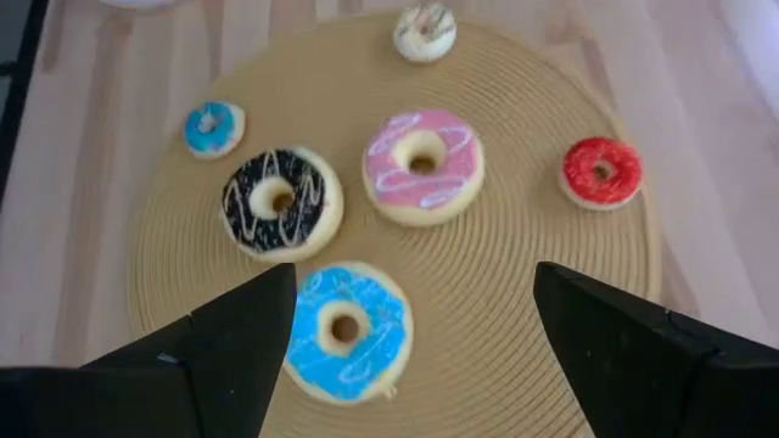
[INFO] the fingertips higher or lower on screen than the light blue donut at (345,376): Higher
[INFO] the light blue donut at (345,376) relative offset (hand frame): Left by 3.4 cm / down by 10.1 cm / forward by 7.5 cm
